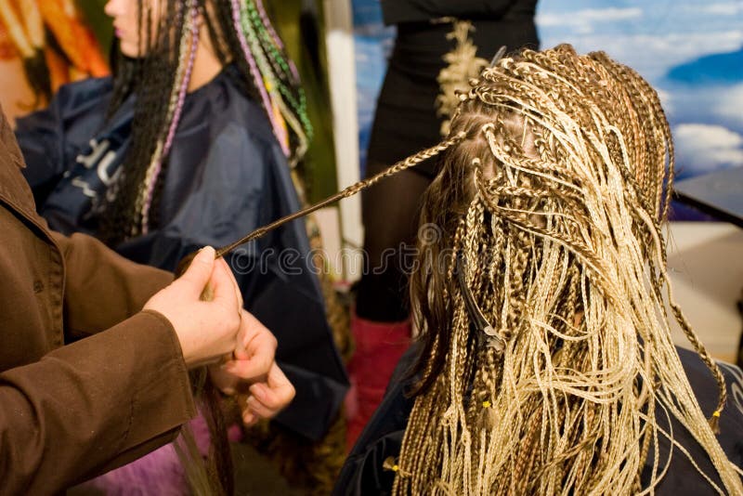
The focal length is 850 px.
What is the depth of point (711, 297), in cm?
185.7
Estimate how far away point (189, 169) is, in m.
1.392
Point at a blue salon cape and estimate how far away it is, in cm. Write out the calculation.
Pixel: (200, 214)
Edges: (66, 85), (347, 381)
Apparent span = √((347 - 66)² + (381 - 85)²) = 408 px
True span ≈ 68.0 cm
Distance = focal length × true span / apparent span = 850 × 68.0 / 408 = 141.7 cm
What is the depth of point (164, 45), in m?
1.388
